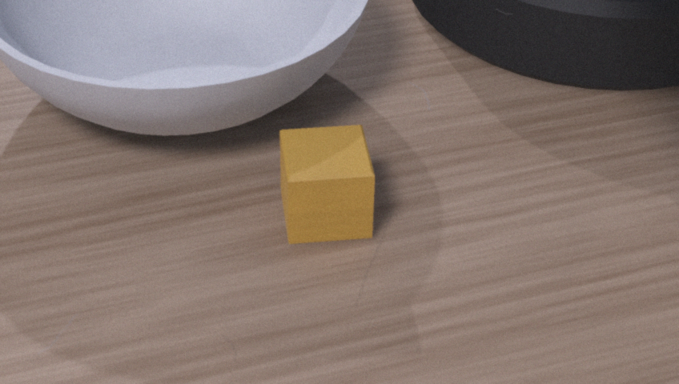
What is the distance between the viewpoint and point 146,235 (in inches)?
13.91

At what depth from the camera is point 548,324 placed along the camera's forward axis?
327 mm

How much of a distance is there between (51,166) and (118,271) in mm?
56

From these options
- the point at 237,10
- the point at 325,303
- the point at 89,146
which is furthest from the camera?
the point at 237,10

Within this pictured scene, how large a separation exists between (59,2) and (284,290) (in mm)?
153

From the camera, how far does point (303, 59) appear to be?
0.355m

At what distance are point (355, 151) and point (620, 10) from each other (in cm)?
11.1

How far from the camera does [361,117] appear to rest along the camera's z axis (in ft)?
1.317

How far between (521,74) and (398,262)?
0.351 feet

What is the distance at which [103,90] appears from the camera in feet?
1.130

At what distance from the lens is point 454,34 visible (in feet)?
1.409

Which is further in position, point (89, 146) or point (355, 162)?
point (89, 146)

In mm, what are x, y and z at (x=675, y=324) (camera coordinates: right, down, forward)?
(92, 36, 328)

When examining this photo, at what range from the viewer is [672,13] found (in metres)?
0.395

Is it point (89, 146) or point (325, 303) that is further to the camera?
point (89, 146)

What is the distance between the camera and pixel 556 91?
415mm

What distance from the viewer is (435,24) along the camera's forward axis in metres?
0.437

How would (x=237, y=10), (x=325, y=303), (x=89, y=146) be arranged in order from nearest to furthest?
(x=325, y=303) → (x=89, y=146) → (x=237, y=10)

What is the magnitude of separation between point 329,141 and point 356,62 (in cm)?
8.4

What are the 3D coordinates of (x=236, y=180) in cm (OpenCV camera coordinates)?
(-3.2, -0.4, 37.4)

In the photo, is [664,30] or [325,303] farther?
[664,30]

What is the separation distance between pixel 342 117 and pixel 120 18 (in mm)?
95

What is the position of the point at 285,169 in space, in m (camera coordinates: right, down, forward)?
(-0.015, -0.006, 0.341)
